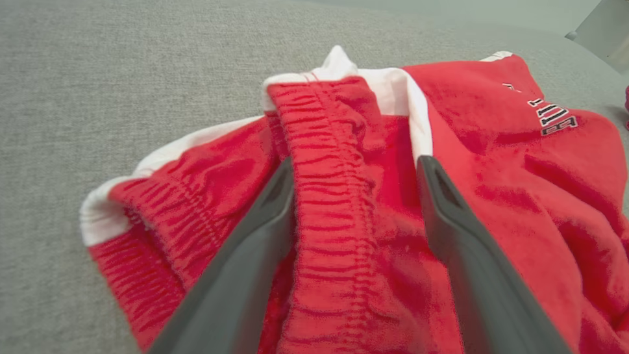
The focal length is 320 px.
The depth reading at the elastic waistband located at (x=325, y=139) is 100 mm.
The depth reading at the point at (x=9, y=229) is 112 mm.
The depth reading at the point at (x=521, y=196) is 134 mm.
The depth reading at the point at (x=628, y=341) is 115 mm.
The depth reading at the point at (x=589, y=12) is 798 mm.
